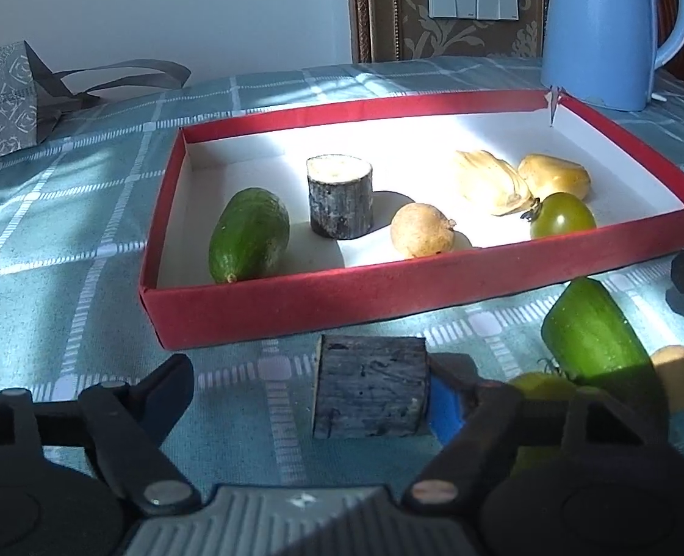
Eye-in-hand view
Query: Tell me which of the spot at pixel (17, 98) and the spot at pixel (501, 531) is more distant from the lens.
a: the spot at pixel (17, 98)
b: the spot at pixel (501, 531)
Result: a
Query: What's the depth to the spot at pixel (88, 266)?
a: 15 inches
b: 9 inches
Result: b
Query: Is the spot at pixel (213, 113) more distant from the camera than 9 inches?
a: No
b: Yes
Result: b
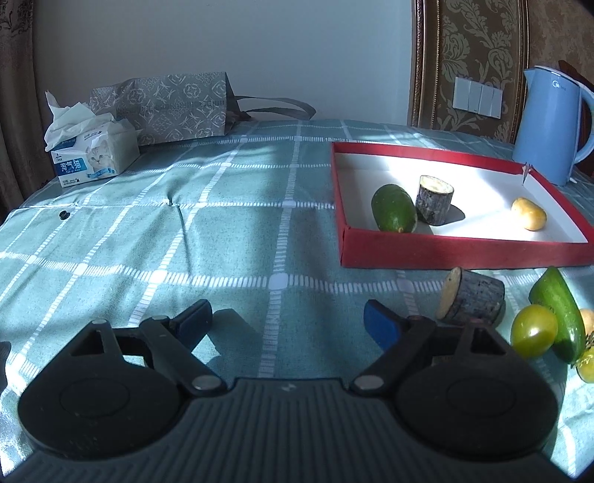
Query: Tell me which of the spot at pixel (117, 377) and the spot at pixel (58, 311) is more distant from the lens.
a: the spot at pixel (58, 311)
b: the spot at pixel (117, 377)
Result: a
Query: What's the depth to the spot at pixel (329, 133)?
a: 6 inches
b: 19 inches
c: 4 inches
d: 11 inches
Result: b
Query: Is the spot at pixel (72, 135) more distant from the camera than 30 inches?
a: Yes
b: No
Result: b
